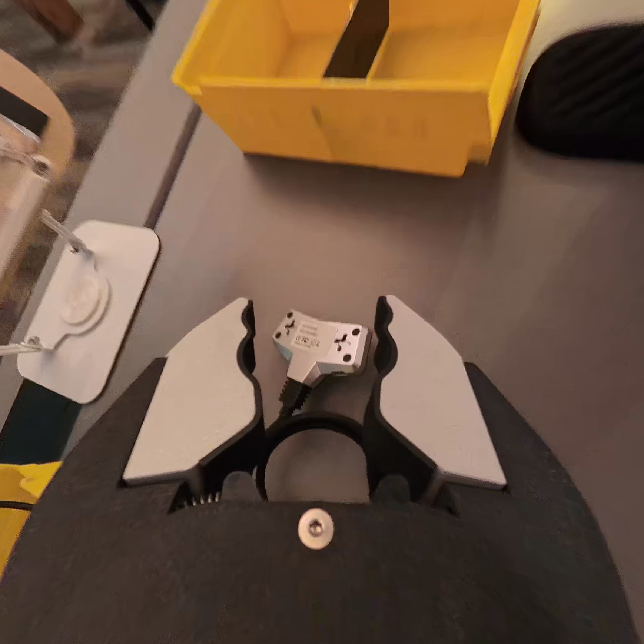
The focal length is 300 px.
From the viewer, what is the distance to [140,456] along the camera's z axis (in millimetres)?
64

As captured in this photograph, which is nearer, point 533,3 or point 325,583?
point 325,583

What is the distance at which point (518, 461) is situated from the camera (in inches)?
2.55

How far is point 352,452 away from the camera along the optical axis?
0.257 m

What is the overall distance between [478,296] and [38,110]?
405mm

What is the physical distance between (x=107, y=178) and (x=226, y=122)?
0.248 metres

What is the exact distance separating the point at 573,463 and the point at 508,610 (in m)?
0.237

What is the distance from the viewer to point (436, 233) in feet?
0.918

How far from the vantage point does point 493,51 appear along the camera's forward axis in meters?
0.304

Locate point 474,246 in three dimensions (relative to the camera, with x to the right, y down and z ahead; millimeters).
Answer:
(137, -69, 267)

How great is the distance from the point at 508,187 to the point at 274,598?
331mm

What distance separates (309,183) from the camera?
334mm

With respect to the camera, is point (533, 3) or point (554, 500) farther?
point (533, 3)

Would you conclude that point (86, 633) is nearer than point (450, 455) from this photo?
Yes

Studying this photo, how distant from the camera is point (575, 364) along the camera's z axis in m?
0.227

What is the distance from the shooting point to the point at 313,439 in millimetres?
269

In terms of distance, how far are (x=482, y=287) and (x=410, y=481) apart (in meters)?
0.233

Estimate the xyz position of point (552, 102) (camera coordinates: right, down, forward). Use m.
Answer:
(0.200, -0.191, 0.258)

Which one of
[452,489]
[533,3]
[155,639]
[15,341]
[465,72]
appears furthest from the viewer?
[15,341]

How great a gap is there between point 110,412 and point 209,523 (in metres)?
0.042

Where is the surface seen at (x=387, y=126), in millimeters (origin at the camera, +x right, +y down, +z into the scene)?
(55, -166, 250)

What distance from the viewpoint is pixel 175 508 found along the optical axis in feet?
0.187

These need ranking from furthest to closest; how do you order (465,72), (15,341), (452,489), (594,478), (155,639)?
(15,341) → (465,72) → (594,478) → (452,489) → (155,639)
